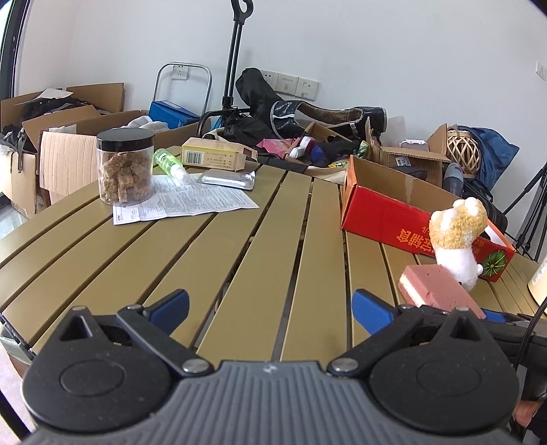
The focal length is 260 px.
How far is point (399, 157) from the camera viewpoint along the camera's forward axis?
0.671 m

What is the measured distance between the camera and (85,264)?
20.6 centimetres

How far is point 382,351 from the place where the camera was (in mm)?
66

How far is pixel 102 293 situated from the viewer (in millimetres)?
185

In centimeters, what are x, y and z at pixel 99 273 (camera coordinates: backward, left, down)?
(-20.8, 17.0, 4.5)

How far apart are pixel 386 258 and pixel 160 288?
286mm

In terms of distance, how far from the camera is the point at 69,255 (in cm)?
20.8

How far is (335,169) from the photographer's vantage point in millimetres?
582

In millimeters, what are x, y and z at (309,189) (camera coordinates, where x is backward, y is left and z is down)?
(-494, -73, -76)

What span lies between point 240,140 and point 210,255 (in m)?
0.491

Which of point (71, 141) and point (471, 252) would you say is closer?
point (471, 252)

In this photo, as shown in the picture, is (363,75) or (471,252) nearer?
(471,252)

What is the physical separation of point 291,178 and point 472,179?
0.834 metres

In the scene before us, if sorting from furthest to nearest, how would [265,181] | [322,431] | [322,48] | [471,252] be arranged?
[322,48], [265,181], [471,252], [322,431]

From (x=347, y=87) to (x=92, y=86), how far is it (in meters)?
1.382

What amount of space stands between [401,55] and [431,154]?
0.565 metres

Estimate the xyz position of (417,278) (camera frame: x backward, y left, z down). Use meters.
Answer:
(-0.244, -0.159, 0.054)

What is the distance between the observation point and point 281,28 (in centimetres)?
84.4

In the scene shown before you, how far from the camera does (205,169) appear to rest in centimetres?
47.7

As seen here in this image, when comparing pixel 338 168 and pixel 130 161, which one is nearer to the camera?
pixel 130 161

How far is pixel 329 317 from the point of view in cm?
22.2

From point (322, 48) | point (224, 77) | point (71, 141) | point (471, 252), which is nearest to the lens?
point (471, 252)

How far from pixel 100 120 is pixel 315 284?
3.606ft
